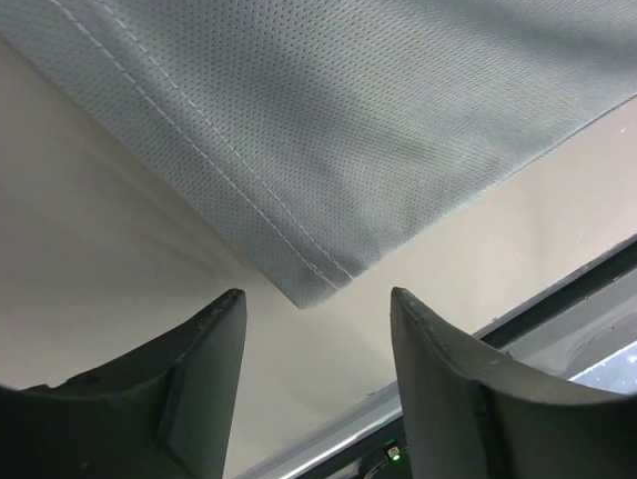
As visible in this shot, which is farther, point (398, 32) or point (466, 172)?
point (466, 172)

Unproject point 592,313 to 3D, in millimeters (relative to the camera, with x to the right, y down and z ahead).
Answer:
(181, 49, 285)

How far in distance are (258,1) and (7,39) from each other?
0.051 m

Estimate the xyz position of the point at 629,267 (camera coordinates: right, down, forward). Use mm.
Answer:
(193, 17, 268)

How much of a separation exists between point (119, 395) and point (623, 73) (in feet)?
0.597

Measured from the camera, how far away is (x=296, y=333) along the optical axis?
18.7 cm

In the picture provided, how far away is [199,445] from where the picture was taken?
9.2cm

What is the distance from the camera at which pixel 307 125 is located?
123 millimetres

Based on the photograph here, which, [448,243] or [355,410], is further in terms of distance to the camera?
[355,410]

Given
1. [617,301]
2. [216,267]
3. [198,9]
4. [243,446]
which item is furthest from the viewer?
[617,301]

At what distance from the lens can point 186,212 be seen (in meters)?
0.127

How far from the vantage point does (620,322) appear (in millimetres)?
310

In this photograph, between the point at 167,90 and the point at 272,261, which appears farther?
the point at 272,261

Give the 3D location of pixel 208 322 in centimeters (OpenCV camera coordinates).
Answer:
(-2.8, 2.1, 10.8)

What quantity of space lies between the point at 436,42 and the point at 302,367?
150 mm

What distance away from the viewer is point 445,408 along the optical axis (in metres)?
0.082

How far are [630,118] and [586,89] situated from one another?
0.126 ft

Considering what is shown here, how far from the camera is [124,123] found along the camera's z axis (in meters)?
0.103

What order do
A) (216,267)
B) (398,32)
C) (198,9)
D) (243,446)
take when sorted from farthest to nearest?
(243,446) → (216,267) → (398,32) → (198,9)

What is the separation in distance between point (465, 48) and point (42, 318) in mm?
151

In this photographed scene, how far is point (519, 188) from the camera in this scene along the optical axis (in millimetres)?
176

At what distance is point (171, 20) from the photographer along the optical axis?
0.307 ft

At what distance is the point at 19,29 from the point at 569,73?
6.10 inches
